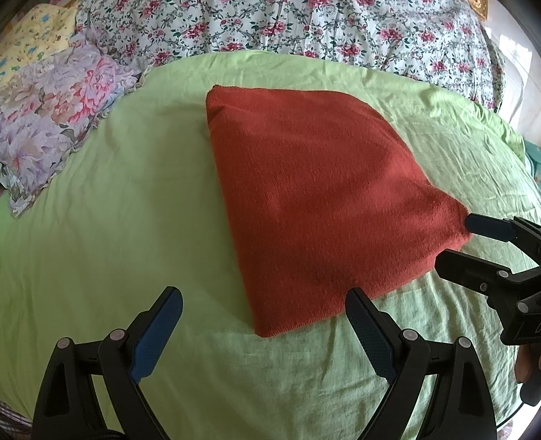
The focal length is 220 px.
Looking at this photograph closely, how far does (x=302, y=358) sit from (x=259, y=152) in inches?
6.88

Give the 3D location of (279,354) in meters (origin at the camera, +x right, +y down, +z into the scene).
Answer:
(0.007, 0.097, 0.137)

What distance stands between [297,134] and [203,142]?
0.413ft

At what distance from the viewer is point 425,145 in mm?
295

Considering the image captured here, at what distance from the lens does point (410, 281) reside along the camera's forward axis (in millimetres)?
158

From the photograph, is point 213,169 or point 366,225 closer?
point 366,225

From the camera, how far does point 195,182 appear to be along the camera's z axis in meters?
0.225

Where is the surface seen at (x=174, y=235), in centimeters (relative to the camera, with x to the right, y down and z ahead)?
(-8.9, 1.4, 18.8)

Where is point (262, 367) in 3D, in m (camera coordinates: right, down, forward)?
(-0.005, 0.105, 0.130)

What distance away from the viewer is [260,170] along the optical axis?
0.595 ft

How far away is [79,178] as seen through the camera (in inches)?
9.20

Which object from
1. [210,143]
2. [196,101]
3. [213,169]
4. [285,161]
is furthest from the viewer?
[196,101]

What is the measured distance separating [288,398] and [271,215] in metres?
0.137

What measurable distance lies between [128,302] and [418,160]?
41.5cm

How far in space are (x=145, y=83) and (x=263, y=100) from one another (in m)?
0.309

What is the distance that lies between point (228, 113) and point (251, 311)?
0.209 metres

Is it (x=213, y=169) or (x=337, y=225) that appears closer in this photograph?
(x=337, y=225)

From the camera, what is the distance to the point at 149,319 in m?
0.074

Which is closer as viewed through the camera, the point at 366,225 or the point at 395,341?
the point at 395,341

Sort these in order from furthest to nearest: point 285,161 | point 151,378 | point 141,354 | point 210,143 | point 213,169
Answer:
point 210,143 > point 213,169 > point 285,161 > point 151,378 > point 141,354

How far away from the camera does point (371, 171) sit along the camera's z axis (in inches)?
7.37

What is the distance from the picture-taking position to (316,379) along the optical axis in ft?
0.408

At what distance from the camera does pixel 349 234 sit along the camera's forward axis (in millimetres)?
157
